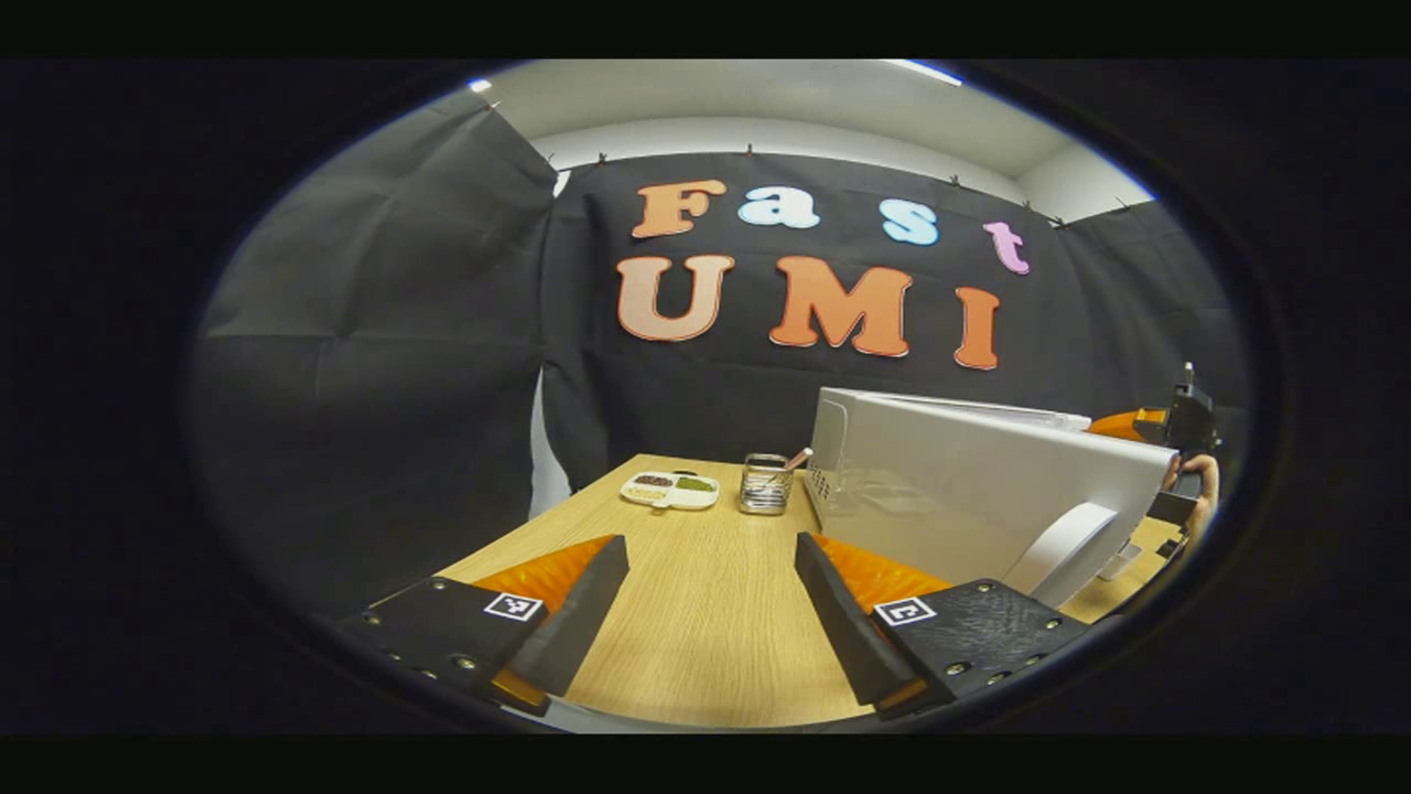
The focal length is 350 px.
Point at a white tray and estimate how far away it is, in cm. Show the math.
Location: (688, 500)
Edge pixels: (621, 486), (719, 494)
Apparent span = √((719 − 621)² + (494 − 486)²) = 98 px
True span ≈ 17.4 cm
Depth = focal length × true span / apparent span = 350 × 17.4 / 98 = 62.1 cm
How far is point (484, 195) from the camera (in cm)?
71.9
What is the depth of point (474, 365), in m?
0.80
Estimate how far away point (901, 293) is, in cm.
79.9
